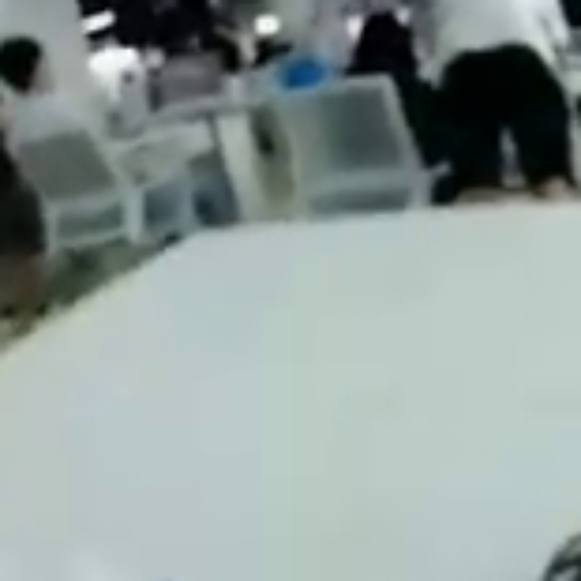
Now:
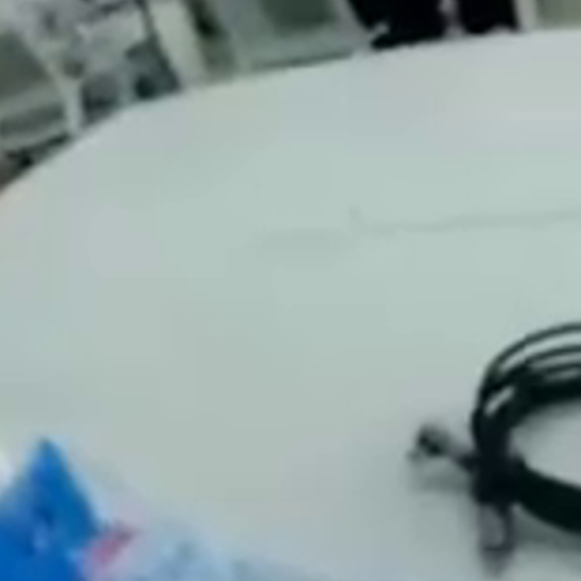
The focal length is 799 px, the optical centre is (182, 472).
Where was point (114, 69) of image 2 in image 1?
[176, 179]
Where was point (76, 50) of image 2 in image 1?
[142, 156]
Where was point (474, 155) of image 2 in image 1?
[538, 334]
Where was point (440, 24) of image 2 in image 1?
[499, 169]
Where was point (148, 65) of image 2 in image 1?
[208, 178]
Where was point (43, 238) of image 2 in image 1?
[123, 361]
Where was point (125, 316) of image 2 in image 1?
[211, 458]
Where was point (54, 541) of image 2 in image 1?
out of view
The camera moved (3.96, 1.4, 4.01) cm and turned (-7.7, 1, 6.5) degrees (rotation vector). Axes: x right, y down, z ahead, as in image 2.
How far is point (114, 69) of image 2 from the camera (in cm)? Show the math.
Same point in image 1: (176, 179)
Lens distortion: too large to triangulate
Depth ~ 300.5 cm
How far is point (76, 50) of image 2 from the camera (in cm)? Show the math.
Same point in image 1: (142, 156)
Lens distortion: too large to triangulate
Depth ~ 278.0 cm
